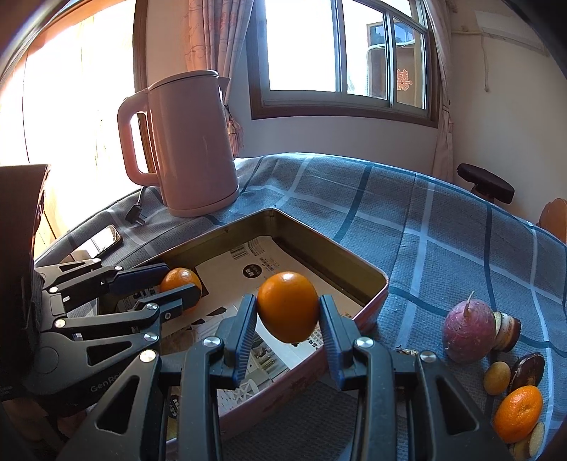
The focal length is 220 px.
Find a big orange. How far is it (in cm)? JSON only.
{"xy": [288, 301], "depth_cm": 10.6}
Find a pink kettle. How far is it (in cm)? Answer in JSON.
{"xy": [181, 106], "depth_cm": 23.9}
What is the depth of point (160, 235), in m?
0.266
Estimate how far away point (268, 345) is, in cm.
15.0
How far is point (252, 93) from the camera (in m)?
0.868
